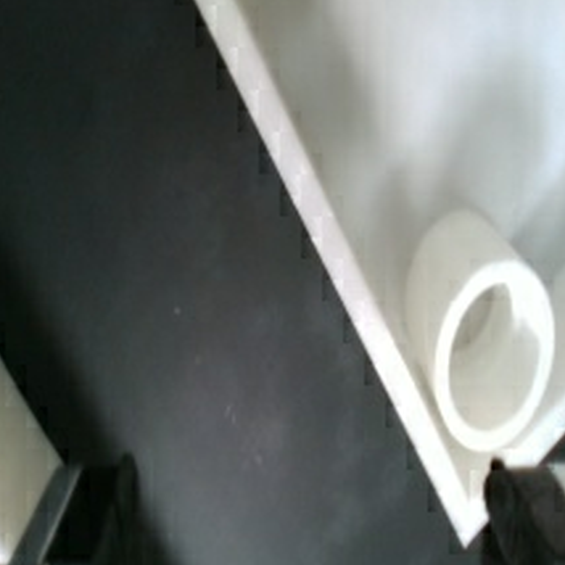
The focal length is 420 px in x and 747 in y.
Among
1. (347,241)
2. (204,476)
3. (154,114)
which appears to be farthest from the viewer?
(204,476)

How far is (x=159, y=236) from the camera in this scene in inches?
5.11

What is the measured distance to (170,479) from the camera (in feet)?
0.486

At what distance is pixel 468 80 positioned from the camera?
12.2cm

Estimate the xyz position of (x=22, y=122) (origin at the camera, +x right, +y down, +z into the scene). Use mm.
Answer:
(-75, -26, 121)

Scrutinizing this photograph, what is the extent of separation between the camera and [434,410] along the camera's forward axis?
0.119m

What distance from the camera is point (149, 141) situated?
124 mm

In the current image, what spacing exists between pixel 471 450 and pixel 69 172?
12.8 centimetres

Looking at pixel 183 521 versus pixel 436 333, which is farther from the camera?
pixel 183 521

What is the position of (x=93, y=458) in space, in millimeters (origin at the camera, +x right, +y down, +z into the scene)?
(-65, 34, 145)

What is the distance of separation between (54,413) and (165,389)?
0.037 meters

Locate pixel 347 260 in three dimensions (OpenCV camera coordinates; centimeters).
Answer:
(1.6, -0.3, 10.1)

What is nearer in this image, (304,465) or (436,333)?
(436,333)

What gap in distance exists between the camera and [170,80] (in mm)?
120

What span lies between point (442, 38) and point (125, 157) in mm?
94

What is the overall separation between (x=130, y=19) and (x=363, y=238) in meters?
0.076

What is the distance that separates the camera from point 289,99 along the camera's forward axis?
0.395 feet

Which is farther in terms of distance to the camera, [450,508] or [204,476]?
[204,476]

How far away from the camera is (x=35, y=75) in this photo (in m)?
0.119

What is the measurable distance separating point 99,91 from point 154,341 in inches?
1.83

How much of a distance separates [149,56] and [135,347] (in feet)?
0.172

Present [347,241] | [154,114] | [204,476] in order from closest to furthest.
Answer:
[347,241]
[154,114]
[204,476]

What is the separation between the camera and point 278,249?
13.2 cm
